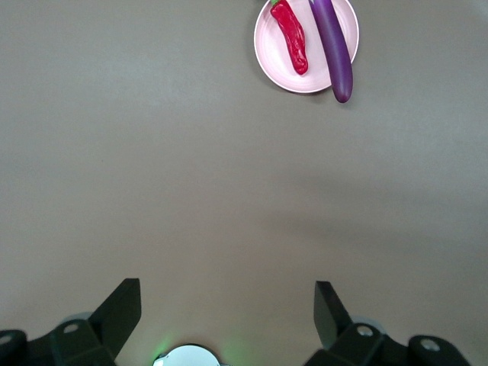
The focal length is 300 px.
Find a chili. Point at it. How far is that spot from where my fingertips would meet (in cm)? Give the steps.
Where the fingertips would meet: pixel (227, 298), depth: about 16.4 cm
Chili: pixel (290, 38), depth: about 54.9 cm
Forward = object depth - fingertip depth = 54.9 - 16.4 = 38.5 cm
Right of the fingertips: about 9.2 cm
Down from the fingertips: about -33.8 cm
Distance = sqrt(forward^2 + right^2 + down^2) = sqrt(38.5^2 + 9.2^2 + (-33.8)^2) = 52.1 cm
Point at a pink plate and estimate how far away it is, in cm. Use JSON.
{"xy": [286, 76], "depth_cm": 58.8}
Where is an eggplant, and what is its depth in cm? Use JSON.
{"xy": [334, 46], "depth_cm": 52.1}
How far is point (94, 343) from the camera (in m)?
0.092
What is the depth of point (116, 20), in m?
0.582
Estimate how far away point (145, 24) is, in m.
0.583
